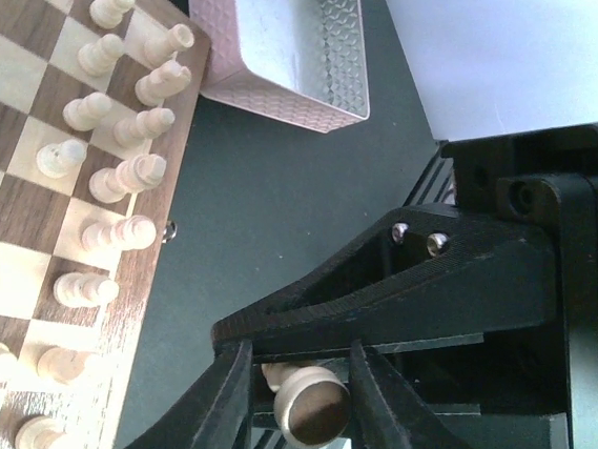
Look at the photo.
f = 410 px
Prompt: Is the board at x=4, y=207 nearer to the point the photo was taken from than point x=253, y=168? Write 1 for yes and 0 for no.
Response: 1

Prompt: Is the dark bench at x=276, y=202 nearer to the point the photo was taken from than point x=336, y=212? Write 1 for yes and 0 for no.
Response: 1

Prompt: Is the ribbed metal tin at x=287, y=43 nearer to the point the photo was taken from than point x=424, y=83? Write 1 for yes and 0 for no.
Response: 1

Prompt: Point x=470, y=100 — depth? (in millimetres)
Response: Roughly 655 millimetres

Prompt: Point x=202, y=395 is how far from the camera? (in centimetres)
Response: Roughly 6.7 centimetres

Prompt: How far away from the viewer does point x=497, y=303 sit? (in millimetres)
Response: Roughly 89 millimetres

